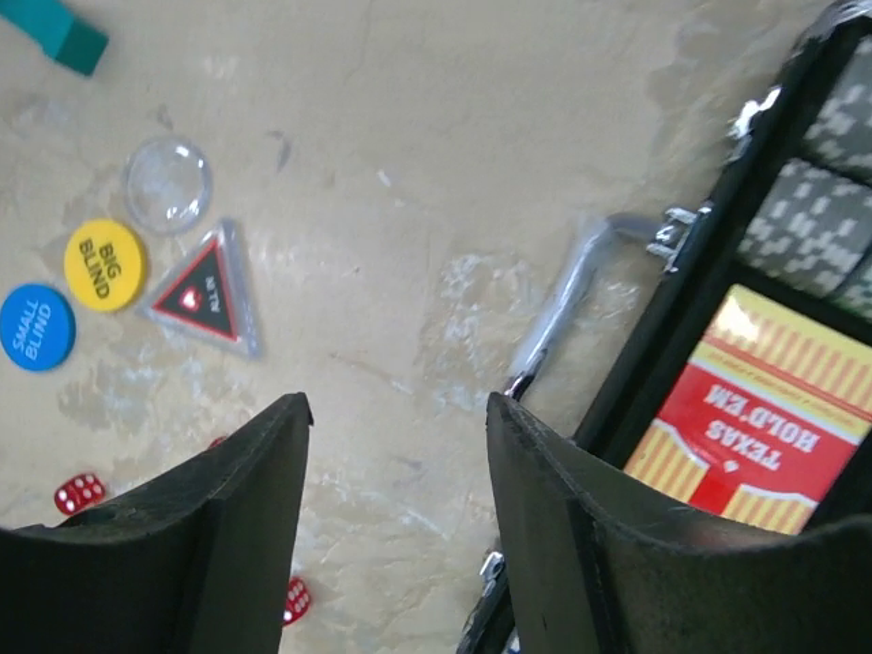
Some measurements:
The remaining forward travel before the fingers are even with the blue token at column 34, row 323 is 0.150 metres.
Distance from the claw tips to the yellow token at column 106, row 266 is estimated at 0.238 metres.
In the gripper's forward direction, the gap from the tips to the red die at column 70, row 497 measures 0.073 metres.
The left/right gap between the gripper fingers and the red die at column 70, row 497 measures 0.178 metres left.
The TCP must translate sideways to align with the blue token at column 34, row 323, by 0.204 metres left.
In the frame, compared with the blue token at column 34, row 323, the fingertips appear lower.
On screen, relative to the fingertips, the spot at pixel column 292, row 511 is lower.
